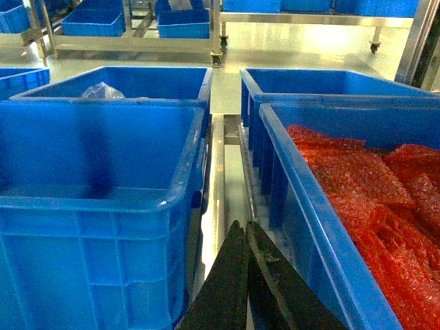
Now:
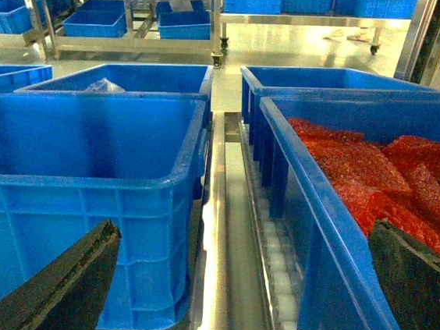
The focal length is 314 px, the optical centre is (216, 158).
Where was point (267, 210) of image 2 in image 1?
[266, 218]
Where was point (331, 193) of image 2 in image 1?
[331, 216]
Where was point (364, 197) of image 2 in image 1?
[366, 211]
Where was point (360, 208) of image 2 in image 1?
[362, 223]
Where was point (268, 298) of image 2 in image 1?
hidden
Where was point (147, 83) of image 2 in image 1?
[146, 85]
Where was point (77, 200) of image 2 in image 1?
[72, 223]
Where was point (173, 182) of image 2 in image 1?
[170, 203]
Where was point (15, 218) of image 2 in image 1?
[9, 240]
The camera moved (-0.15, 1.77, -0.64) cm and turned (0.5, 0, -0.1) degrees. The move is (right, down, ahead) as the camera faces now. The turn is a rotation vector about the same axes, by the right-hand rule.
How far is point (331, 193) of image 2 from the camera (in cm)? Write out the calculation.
In image 1: (331, 216)
Lens distortion: small
Corrected for the turn = (331, 216) rotated by (-0.5, 0, 0.1) degrees = (331, 219)
Parallax in y = 219 - 193 = 26 px
Pixels from centre = 219 - 158 = 61 px
Depth = (focal length × move down - pixels from centre × move ahead) / parallax = (314 × 1.77 - 61 × (-0.64)) / 26 = (555.78 - (-39.04)) / 26 = 594.82 / 26 = 22.9 cm
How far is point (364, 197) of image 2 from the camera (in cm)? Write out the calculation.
In image 1: (366, 211)
Lens distortion: small
Corrected for the turn = (366, 211) rotated by (-0.5, 0, 0.1) degrees = (366, 214)
Parallax in y = 214 - 197 = 17 px
Pixels from centre = 214 - 158 = 56 px
Depth = (focal length × move down - pixels from centre × move ahead) / parallax = (314 × 1.77 - 56 × (-0.64)) / 17 = (555.78 - (-35.84)) / 17 = 591.62 / 17 = 34.8 cm
